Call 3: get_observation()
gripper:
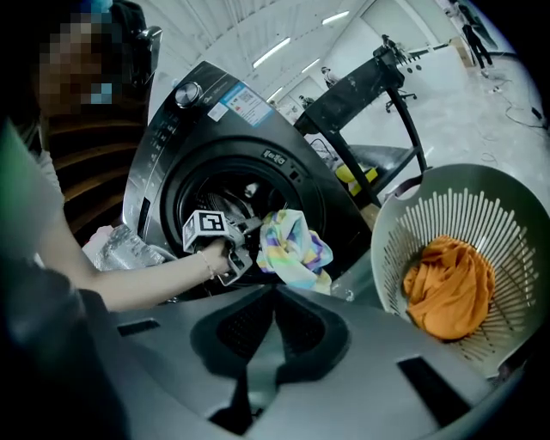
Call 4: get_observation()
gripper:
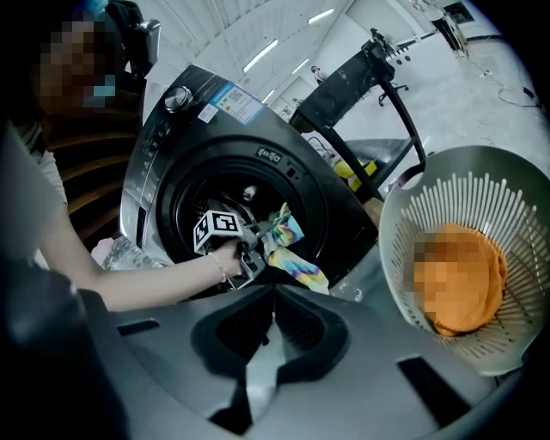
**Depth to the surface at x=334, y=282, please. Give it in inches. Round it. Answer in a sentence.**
The estimated depth of the surface at x=334, y=282 from the camera is 20 in.

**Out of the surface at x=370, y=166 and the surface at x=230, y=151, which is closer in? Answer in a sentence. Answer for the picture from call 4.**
The surface at x=370, y=166 and the surface at x=230, y=151 differ in depth, and the closer of them is the surface at x=230, y=151.

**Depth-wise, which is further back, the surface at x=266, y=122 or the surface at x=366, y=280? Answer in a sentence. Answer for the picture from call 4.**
Of the surface at x=266, y=122 and the surface at x=366, y=280, the one sitting further away is the surface at x=366, y=280.

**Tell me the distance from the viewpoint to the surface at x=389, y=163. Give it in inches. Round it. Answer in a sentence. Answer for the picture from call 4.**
The surface at x=389, y=163 lies at roughly 21 in from the camera.

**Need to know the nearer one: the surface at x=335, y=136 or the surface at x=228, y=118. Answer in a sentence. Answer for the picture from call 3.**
Between the surface at x=335, y=136 and the surface at x=228, y=118, the lens is nearest to the surface at x=228, y=118.

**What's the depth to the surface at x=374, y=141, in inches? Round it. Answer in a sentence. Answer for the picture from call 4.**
The camera sees the surface at x=374, y=141 at a depth of 28 in.

